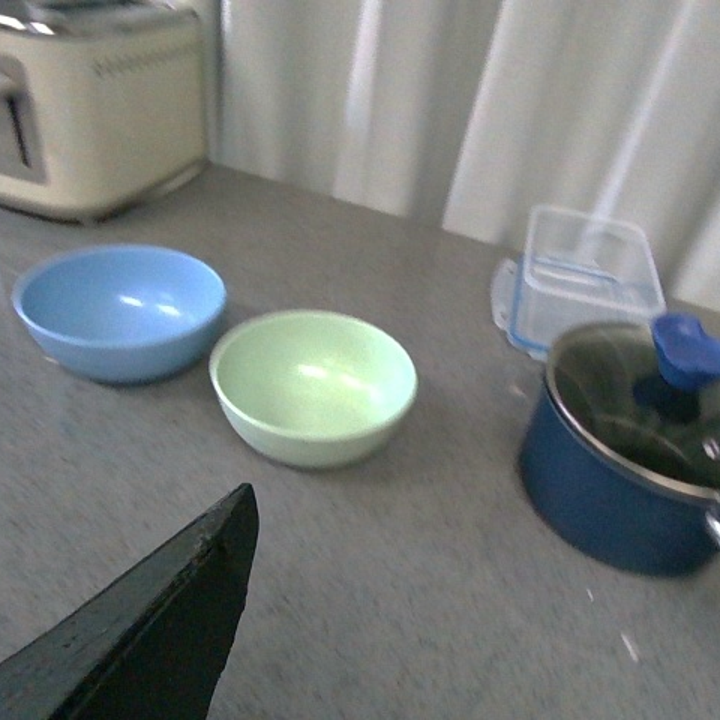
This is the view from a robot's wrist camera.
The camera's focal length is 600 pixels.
Input: Looking at this frame, how far are the fingertips from the green bowl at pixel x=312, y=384, in mm? Answer in JSON.
Output: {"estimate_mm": 371}
